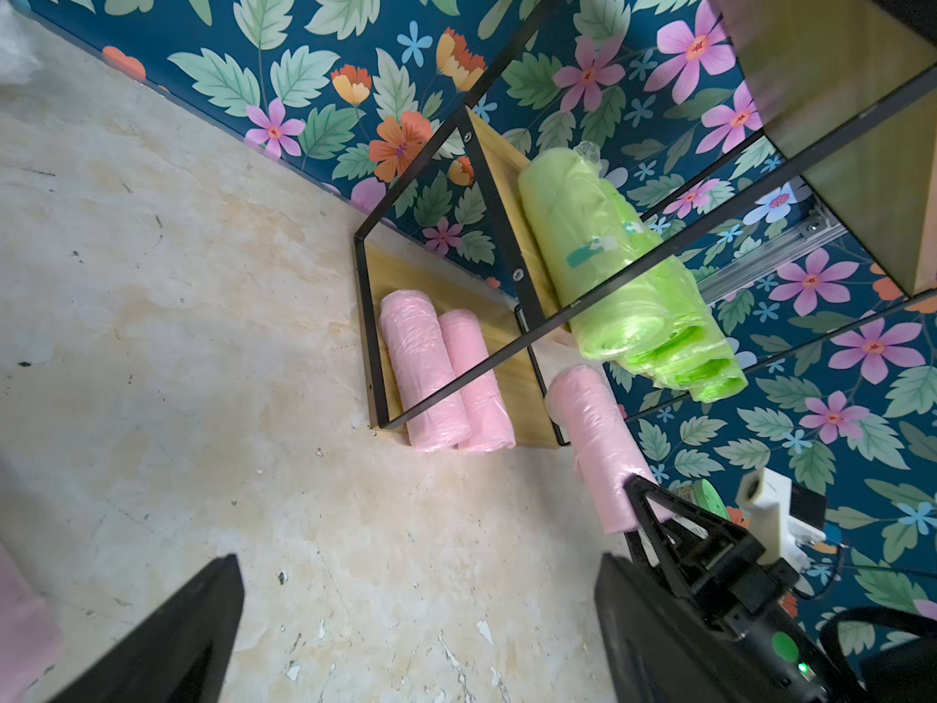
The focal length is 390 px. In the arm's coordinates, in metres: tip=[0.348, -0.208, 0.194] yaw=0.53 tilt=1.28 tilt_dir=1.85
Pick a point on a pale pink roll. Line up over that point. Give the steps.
Pale pink roll: at (490, 423)
Where the gripper would land: (196, 651)
Gap right in the image ≈ 0.172 m
Gap up in the image ≈ 0.163 m
Image right, in the arm's axes = (cos(yaw), sin(yaw)) = (cos(0.53), sin(0.53)) = (0.863, 0.506)
Image up, in the arm's axes = (-sin(yaw), cos(yaw)) = (-0.506, 0.863)
Move = gap right × image right + gap up × image up = 0.172 × (0.863, 0.506) + 0.163 × (-0.506, 0.863) = (0.066, 0.228) m
Target = tip + move = (0.348, -0.208) + (0.066, 0.228) = (0.414, 0.020) m
Distance to move = √(0.066² + 0.228²) = 0.237 m
Already lined up (within 0.02 m)? 0.237 ≥ 0.02, so no
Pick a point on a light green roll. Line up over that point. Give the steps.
Light green roll: at (592, 235)
Where the gripper would land: (196, 651)
Gap right in the image ≈ 0.097 m
Gap up in the image ≈ 0.184 m
Image right, in the arm's axes = (cos(yaw), sin(yaw)) = (cos(0.53), sin(0.53)) = (0.863, 0.506)
Image up, in the arm's axes = (-sin(yaw), cos(yaw)) = (-0.506, 0.863)
Move = gap right × image right + gap up × image up = 0.097 × (0.863, 0.506) + 0.184 × (-0.506, 0.863) = (-0.009, 0.208) m
Target = tip + move = (0.348, -0.208) + (-0.009, 0.208) = (0.339, 0.000) m
Distance to move = √((-0.009)² + 0.208²) = 0.208 m
Already lined up (within 0.02 m)? 0.208 ≥ 0.02, so no
